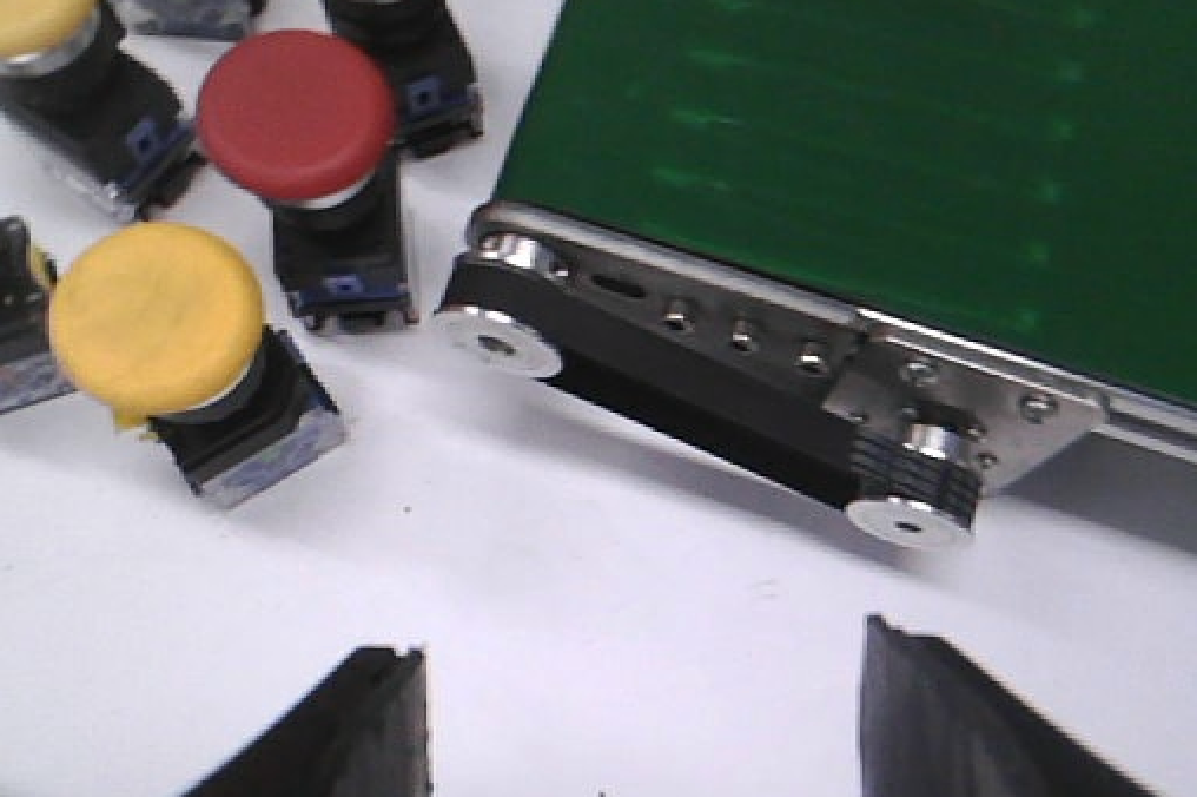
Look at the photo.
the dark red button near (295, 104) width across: 3.7 centimeters
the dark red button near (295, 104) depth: 23.2 centimeters
